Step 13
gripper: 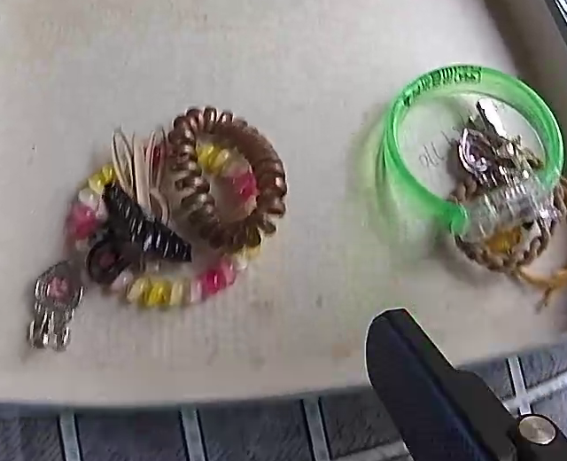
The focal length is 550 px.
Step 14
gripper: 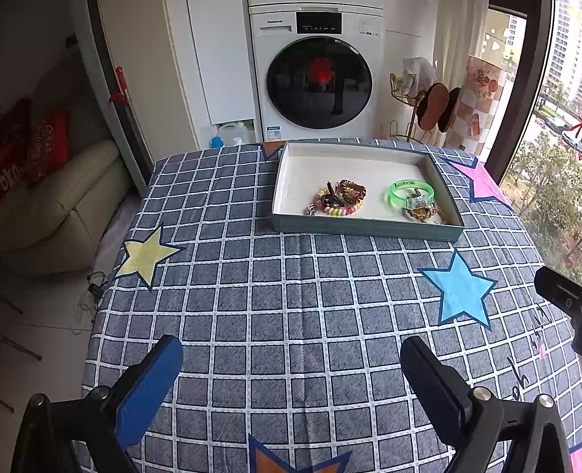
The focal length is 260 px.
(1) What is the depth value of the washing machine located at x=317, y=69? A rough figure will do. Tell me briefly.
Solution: 1028 mm, roughly.
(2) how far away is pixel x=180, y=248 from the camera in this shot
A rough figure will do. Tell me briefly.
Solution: Close to 376 mm.
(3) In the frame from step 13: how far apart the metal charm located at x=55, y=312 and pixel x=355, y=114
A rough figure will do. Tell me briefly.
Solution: Straight line: 145 mm.
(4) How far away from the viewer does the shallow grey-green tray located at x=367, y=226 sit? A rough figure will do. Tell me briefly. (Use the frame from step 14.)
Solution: 356 mm or so.
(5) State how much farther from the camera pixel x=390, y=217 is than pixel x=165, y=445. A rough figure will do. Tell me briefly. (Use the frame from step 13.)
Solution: Close to 36 mm.
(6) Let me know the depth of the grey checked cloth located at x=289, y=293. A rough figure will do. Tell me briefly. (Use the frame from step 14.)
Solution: 317 mm, roughly.
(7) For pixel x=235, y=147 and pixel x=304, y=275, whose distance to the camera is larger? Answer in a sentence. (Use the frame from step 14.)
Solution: Pixel x=235, y=147 is the more distant one.
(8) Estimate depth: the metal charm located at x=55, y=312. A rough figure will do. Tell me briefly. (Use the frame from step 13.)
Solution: Depth: 183 mm.
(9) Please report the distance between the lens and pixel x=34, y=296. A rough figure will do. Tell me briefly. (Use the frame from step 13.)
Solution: 188 mm from the camera.
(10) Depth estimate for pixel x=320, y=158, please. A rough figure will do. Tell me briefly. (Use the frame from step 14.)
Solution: 506 mm or so.
